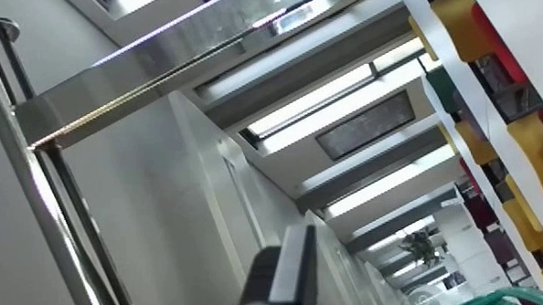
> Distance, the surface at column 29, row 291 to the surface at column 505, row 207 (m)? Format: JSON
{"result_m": 3.777}
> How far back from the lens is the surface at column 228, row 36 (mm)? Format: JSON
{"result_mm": 335}
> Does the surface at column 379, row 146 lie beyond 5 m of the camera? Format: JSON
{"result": true}
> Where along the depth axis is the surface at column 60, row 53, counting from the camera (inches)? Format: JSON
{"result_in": 159.8}
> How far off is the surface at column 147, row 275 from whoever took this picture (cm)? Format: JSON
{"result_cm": 348.2}
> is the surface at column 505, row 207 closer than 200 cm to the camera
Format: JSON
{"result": false}
